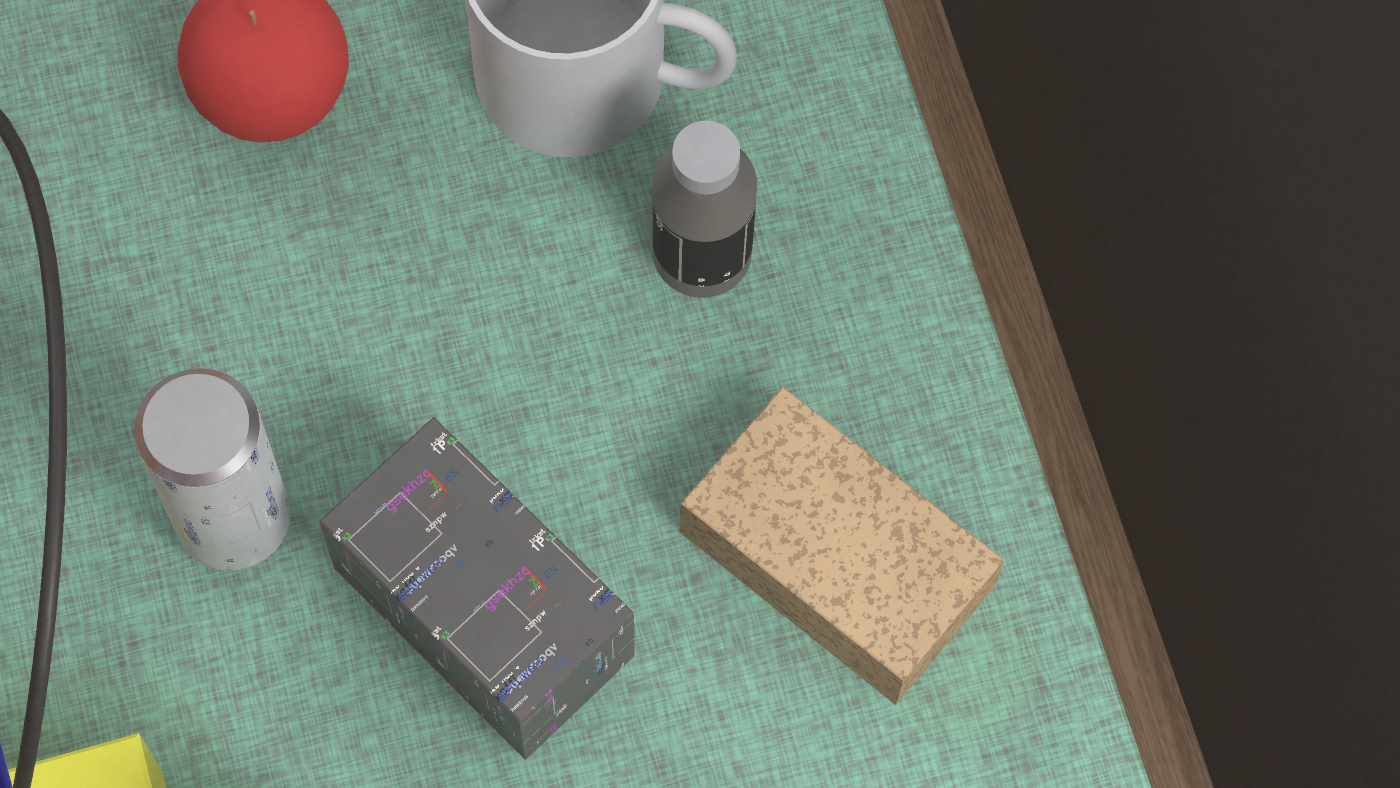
| distance camera to the bottle located at [703, 211] | 1.46 metres |
| camera range to the can located at [213, 468] | 1.37 metres |
| true distance the box located at [479, 587] to the can located at [213, 468] | 0.13 metres |
| estimated depth of the box located at [479, 587] | 1.42 metres |
| farther one between point [1206, 623] and point [147, 400] | point [1206, 623] |
| distance camera to point [883, 93] | 1.58 metres |
| dist point [147, 400] to the bottle located at [703, 211] | 0.26 metres |
